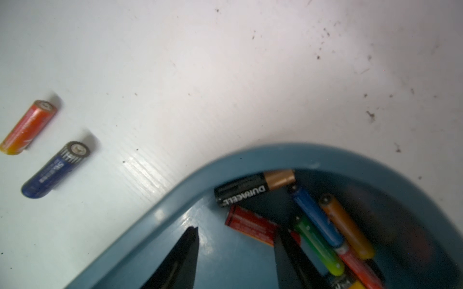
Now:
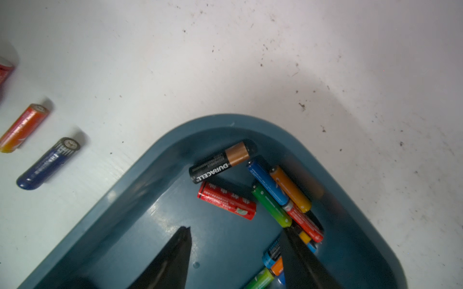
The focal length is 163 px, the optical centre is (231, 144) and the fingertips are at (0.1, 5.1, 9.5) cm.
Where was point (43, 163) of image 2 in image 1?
[48, 170]
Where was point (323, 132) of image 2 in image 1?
[396, 152]
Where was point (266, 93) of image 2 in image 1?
[322, 96]
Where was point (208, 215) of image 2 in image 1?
[235, 245]
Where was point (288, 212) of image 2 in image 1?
[340, 256]
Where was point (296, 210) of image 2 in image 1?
[352, 255]
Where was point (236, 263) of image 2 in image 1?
out of view
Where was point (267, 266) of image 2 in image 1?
out of view
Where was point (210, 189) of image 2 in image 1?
[240, 214]
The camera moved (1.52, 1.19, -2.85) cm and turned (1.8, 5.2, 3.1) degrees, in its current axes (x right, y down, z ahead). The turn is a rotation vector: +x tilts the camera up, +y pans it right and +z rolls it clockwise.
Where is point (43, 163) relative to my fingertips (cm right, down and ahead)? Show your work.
Match in image 1: (48, 170)
Lens distortion: small
Corrected for the turn = (48, 170) rotated by (-1.8, -5.2, -3.1) degrees = (11, 190)
Shift in x = 11 - 43 = -32 px
Pixels from centre = 11 - 231 = -220 px
Depth = (focal length * move right - pixels from centre * move ahead) / shift = (163 * 1.52 - (-220) * (-2.85)) / (-32) = (247.76 - 627) / (-32) = -379.24 / (-32) = 11.9 cm
Right of the camera = (x - centre x) * depth / focal length = (43 - 231) * 11.9 / 163 = -13.7 cm
Down from the camera = (y - centre y) * depth / focal length = (163 - 144) * 11.9 / 163 = 1.4 cm
From the fingertips = (right, down, depth) - fingertips = (-13.7, 1.4, 11.9) - (0.1, 5.1, 9.5) = (-13.8, -3.7, 2.4) cm
Would the fingertips close on that exact spot? no
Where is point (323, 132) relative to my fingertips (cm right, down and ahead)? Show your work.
Match in image 1: (396, 152)
Lens distortion: small
Corrected for the turn = (396, 152) rotated by (-1.8, -5.2, -3.1) degrees = (369, 148)
Shift in x = 369 - 323 = 46 px
Pixels from centre = 369 - 231 = 138 px
Depth = (focal length * move right - pixels from centre * move ahead) / shift = (163 * 1.52 - 138 * (-2.85)) / 46 = (247.76 - (-393.3)) / 46 = 641.06 / 46 = 13.9 cm
Right of the camera = (x - centre x) * depth / focal length = (323 - 231) * 13.9 / 163 = 7.8 cm
Down from the camera = (y - centre y) * depth / focal length = (132 - 144) * 13.9 / 163 = -1.0 cm
From the fingertips = (right, down, depth) - fingertips = (7.8, -1.0, 13.9) - (0.1, 5.1, 9.5) = (7.7, -6.1, 4.4) cm
Would the fingertips close on that exact spot? no
